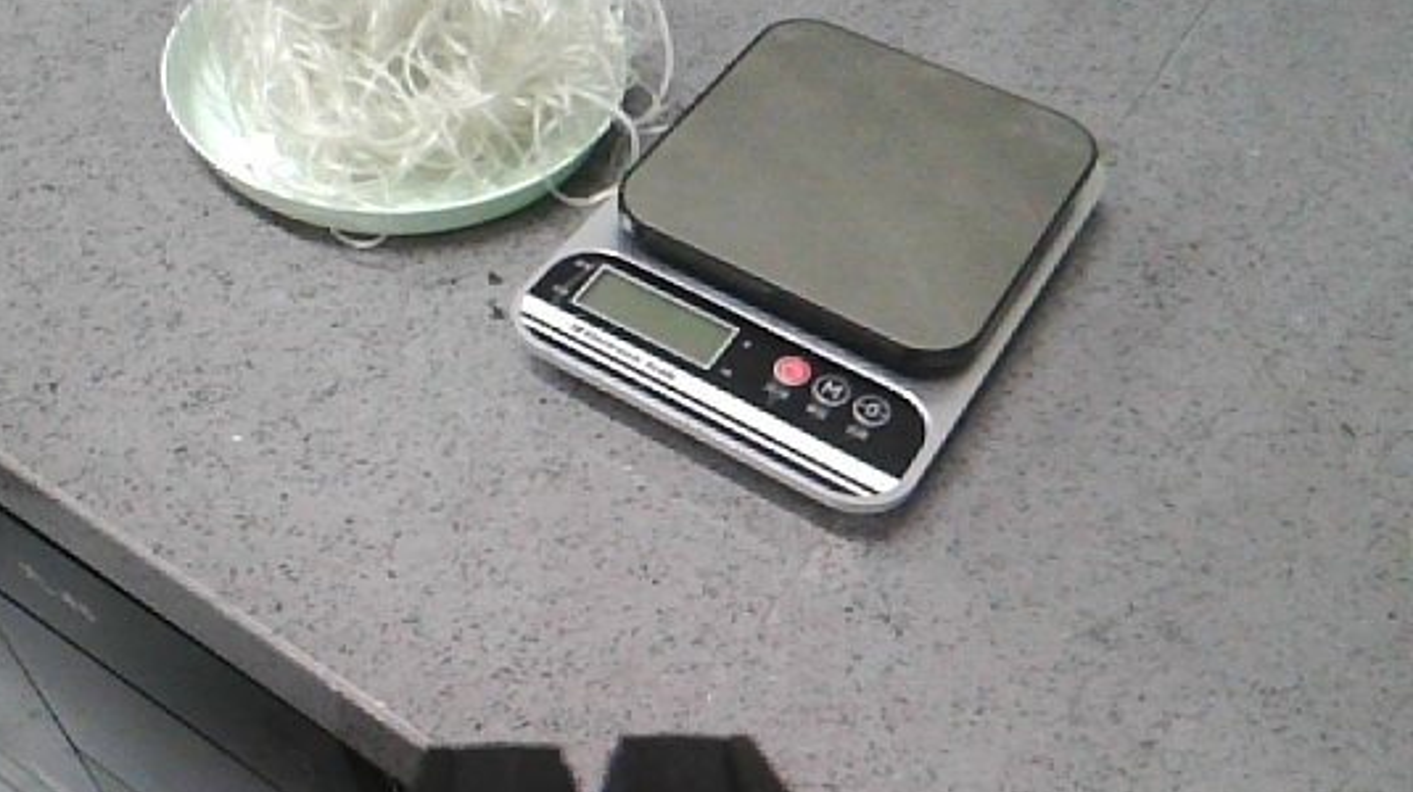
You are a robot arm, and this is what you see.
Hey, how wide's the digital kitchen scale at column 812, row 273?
0.141 m
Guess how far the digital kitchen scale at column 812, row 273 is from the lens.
0.433 m
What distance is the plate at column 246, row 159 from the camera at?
0.495 m
